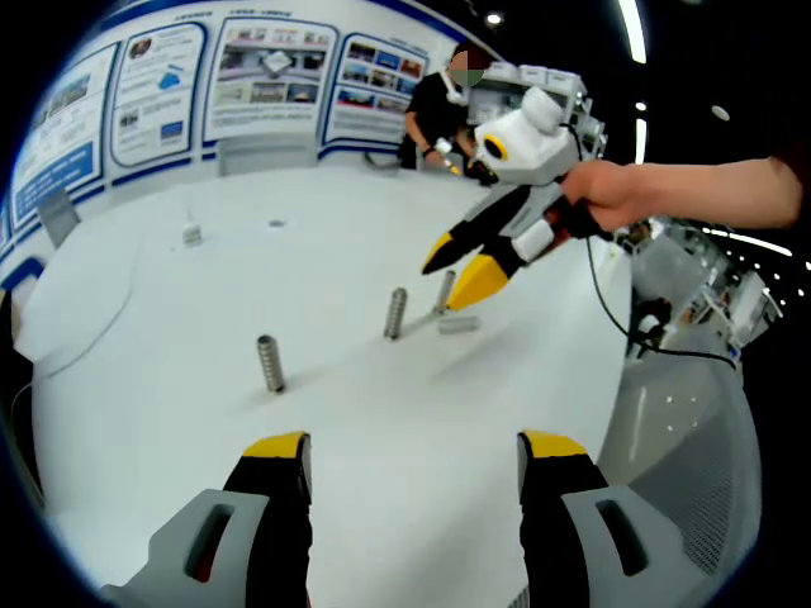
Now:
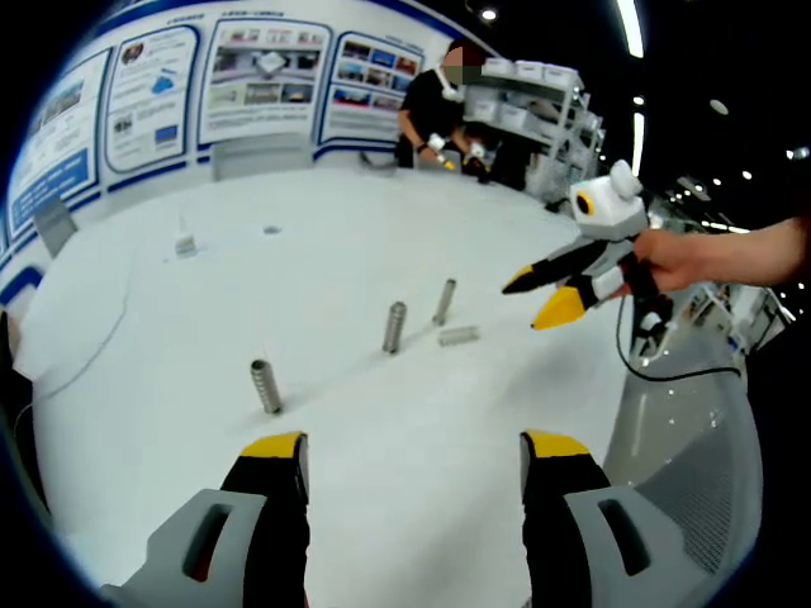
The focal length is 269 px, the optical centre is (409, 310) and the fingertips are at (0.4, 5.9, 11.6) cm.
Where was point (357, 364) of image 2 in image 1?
[360, 348]
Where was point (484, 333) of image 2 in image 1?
[484, 323]
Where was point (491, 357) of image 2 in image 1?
[490, 347]
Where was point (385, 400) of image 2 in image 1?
[386, 384]
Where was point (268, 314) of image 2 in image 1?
[272, 300]
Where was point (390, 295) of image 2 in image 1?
[392, 285]
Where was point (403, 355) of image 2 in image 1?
[404, 341]
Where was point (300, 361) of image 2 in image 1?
[304, 344]
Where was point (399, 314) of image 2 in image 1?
[401, 300]
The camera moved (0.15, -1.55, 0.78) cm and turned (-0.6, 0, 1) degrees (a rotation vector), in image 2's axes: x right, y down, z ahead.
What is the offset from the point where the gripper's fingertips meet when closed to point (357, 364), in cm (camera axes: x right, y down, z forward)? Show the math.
In image 1: (360, 348)
Lens distortion: small
Corrected for the turn = (360, 348) rotated by (0.6, 0, -1) degrees = (361, 346)
Parallax in y = 346 − 364 = -18 px
Pixels from centre = 346 − 310 = 36 px
Depth = (focal length × move down − pixels from centre × move ahead) ÷ parallax = (269 × (-1.55) − 36 × 0.78) ÷ (-18) = (-416.95 − 28.08) ÷ (-18) = -445.03 ÷ (-18) = 24.7 cm
Right of the camera ≈ -4.9 cm
Down from the camera ≈ 5.1 cm
Offset = (right, down, depth) − fingertips = (-4.9, 5.1, 24.7) − (0.4, 5.9, 11.6) = (-5.3, -0.8, 13.1) cm
Would closing now pinch that exact spot? no
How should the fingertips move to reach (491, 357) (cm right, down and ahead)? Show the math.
In image 1: (490, 347)
Lens distortion: too large to triangulate
Estimated depth ≈ 28.9 cm
Right of the camera ≈ 9.1 cm
Down from the camera ≈ 5.3 cm
Offset = (right, down, depth) − fingertips = (9.1, 5.3, 28.9) − (0.4, 5.9, 11.6) = (8.7, -0.6, 17.3) cm
Would closing now pinch that exact spot? no
